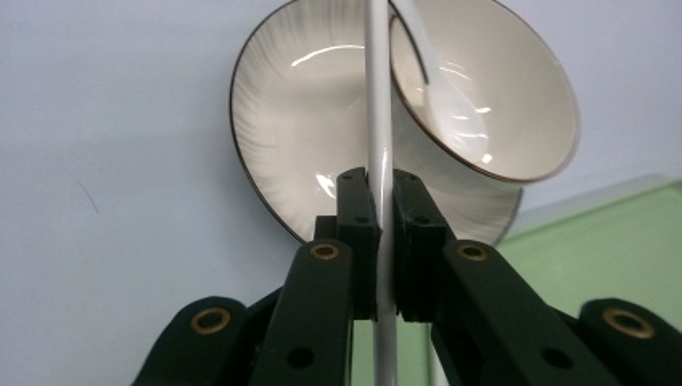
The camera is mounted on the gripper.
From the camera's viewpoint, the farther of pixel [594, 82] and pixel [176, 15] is pixel [594, 82].
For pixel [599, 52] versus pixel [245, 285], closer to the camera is pixel [245, 285].
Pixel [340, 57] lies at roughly 0.23 meters from the camera.
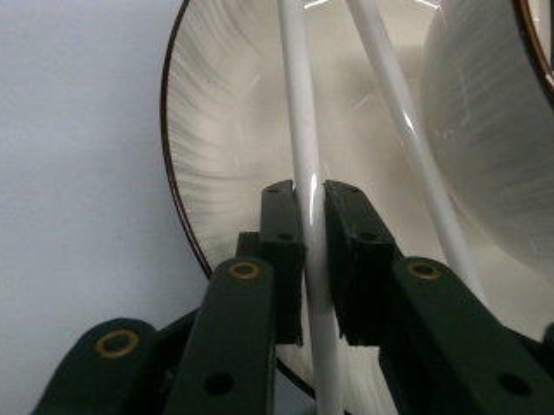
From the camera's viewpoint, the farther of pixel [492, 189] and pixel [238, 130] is pixel [238, 130].
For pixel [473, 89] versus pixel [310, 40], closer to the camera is pixel [473, 89].
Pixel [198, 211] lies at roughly 0.10 meters from the camera.
